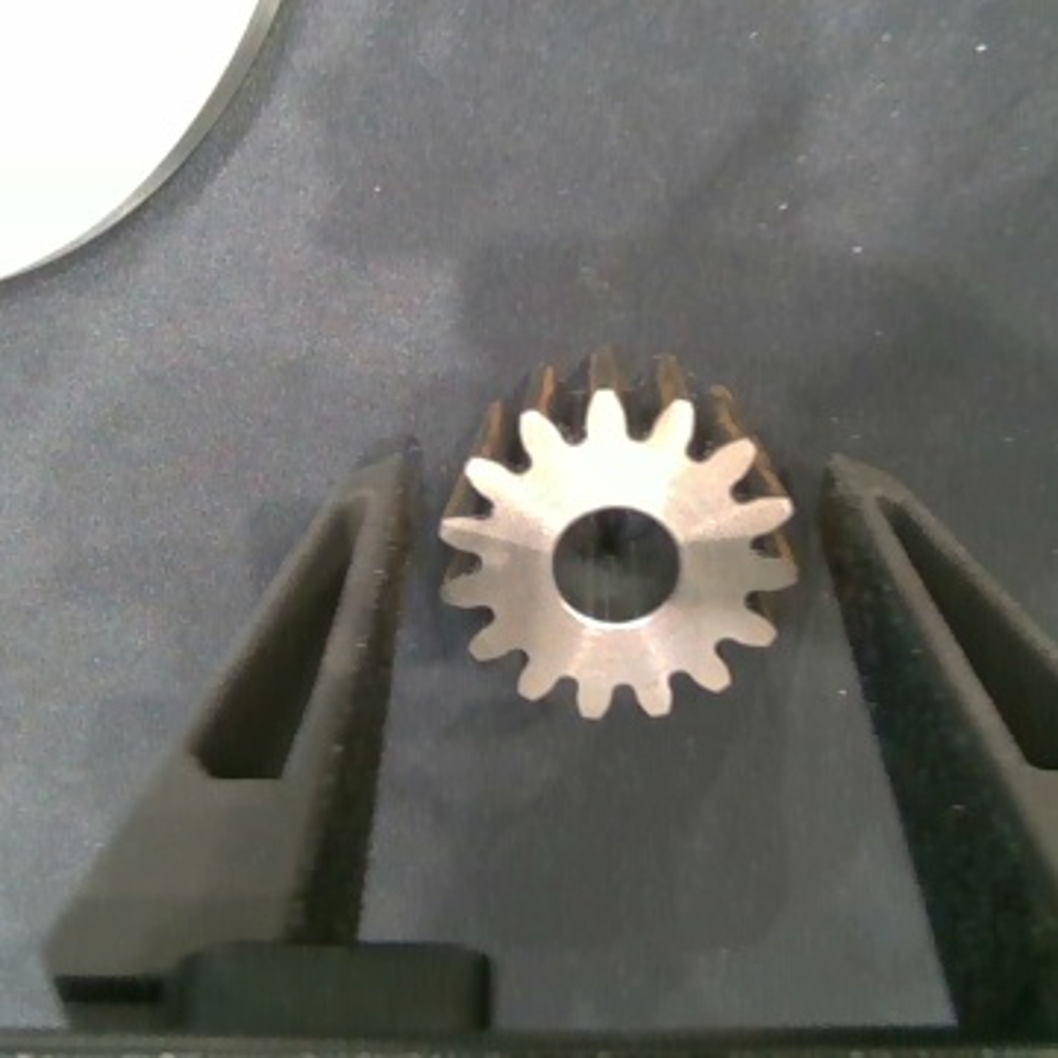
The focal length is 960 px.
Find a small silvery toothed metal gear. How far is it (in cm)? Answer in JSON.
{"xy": [671, 559], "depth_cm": 12.4}
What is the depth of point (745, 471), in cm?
10.9
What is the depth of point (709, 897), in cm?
16.1
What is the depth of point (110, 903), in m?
0.069
